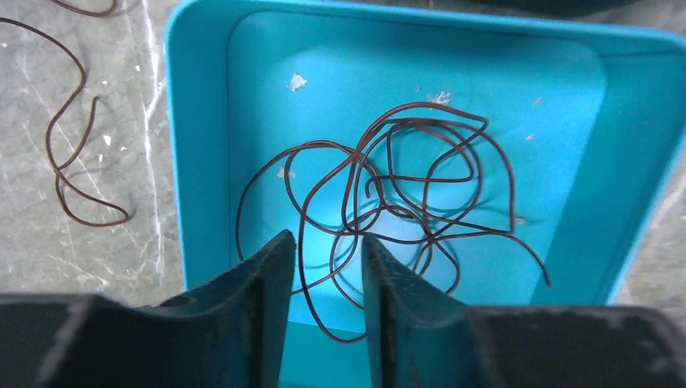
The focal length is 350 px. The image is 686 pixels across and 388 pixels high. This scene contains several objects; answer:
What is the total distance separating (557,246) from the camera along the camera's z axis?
183 millimetres

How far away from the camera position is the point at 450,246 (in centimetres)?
19.9

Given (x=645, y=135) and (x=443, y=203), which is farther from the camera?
(x=443, y=203)

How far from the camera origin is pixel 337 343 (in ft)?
0.716

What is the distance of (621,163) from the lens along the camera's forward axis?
0.467 ft

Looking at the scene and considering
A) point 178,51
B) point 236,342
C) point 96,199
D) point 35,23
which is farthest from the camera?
point 96,199

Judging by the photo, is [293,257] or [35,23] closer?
[293,257]

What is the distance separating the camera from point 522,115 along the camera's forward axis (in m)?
0.170

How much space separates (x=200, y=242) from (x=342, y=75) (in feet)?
0.355

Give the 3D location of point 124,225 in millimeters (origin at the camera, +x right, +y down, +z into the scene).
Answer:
(-141, 19, 225)

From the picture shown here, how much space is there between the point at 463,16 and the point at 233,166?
139 mm

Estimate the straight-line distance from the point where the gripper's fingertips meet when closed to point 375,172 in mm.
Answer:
54

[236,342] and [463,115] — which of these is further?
[463,115]

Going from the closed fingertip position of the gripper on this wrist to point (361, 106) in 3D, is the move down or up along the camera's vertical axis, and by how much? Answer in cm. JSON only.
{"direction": "up", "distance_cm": 6.3}

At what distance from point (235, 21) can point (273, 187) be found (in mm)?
86

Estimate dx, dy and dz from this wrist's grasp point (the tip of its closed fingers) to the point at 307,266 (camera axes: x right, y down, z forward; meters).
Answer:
(-0.016, 0.026, 0.067)

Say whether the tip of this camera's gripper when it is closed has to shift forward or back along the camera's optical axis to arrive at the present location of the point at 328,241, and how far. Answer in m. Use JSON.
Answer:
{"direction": "forward", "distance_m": 0.059}

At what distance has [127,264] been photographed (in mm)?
236

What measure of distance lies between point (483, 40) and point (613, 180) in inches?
3.27

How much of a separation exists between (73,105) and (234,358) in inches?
8.15

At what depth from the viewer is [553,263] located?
18.5 centimetres

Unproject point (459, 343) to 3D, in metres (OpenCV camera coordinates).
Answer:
(0.013, 0.016, 0.038)

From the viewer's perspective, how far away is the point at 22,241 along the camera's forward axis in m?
0.240

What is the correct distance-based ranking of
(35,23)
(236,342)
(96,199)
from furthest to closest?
(96,199) > (35,23) > (236,342)

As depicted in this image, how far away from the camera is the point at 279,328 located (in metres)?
0.115

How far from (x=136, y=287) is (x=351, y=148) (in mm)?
182

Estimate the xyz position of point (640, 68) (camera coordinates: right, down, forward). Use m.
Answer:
(0.116, -0.050, 0.135)
